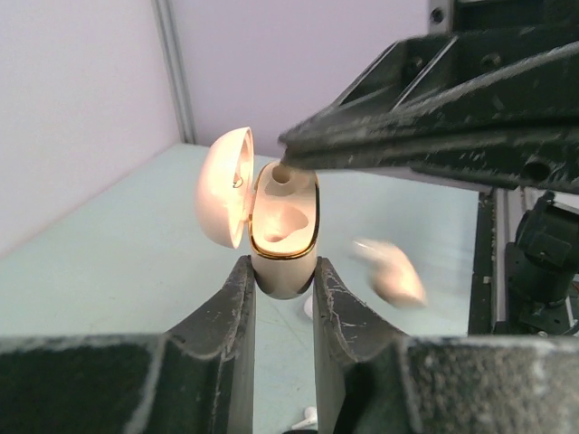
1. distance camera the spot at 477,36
~0.138 m
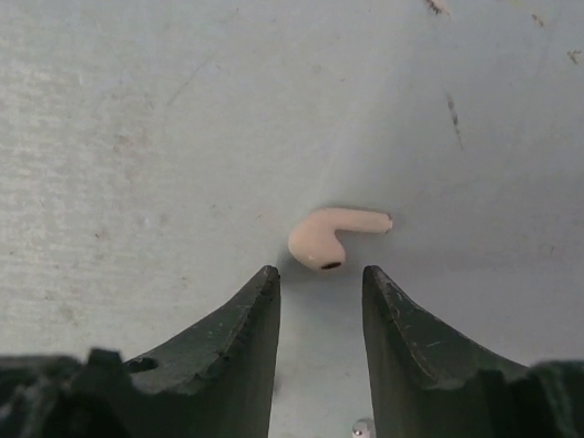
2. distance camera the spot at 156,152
~0.142 m
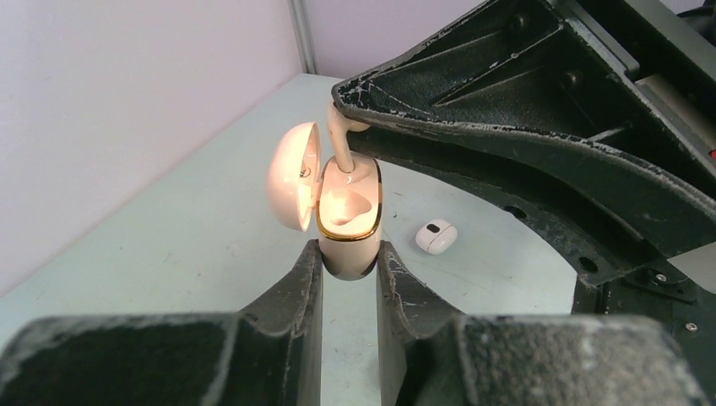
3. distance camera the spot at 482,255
~0.482 m
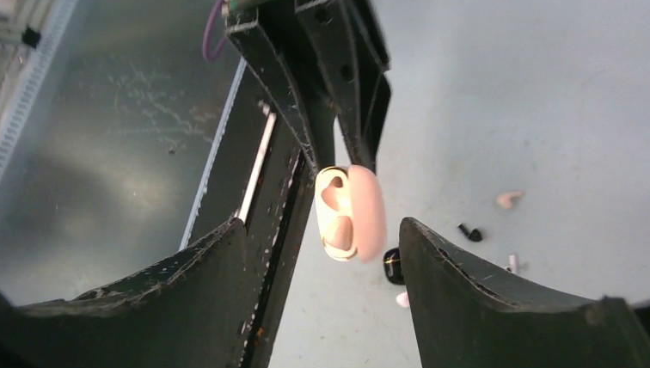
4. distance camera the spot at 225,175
~0.515 m
